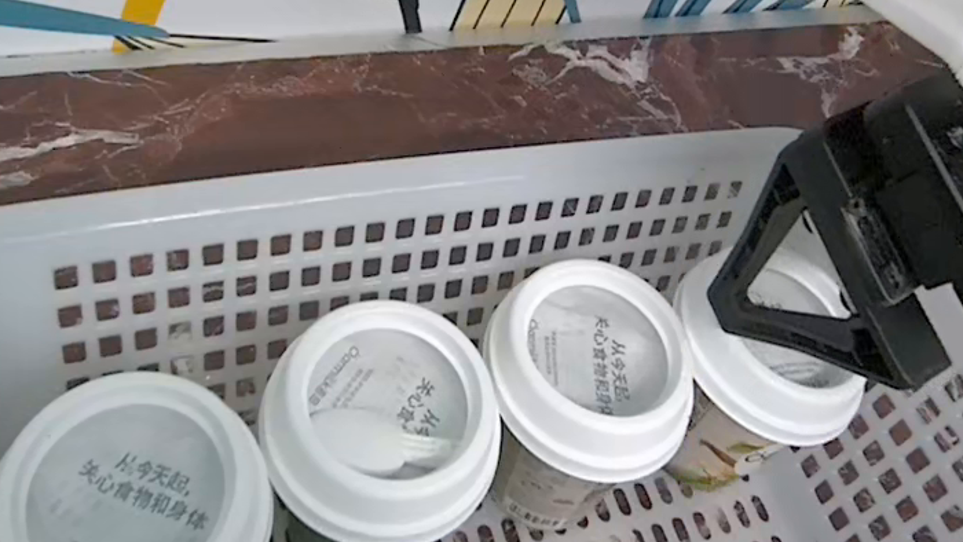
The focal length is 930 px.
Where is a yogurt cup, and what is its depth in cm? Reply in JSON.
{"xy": [582, 334], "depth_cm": 31.8}
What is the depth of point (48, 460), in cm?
24.2
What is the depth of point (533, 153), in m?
0.33
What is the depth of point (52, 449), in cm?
24.4
